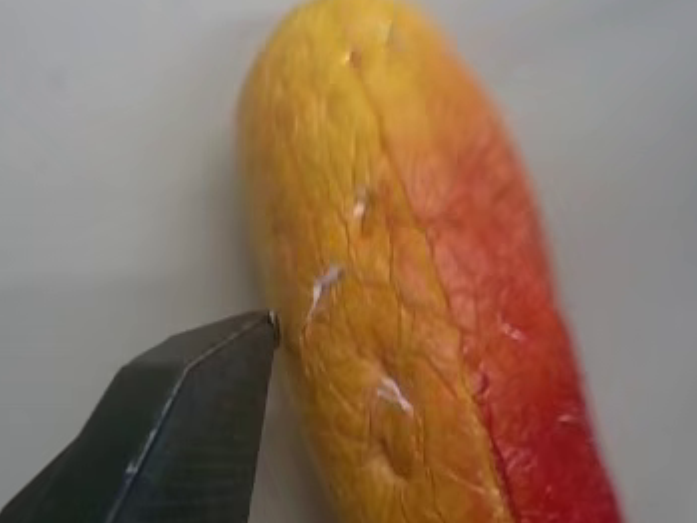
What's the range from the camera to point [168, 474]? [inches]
~2.7 inches
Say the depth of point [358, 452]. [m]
~0.097 meters
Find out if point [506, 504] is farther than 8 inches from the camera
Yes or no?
no
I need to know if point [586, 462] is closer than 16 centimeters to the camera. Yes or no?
yes
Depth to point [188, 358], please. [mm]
~78 millimeters
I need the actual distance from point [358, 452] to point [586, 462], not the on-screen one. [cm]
~3.0 centimeters
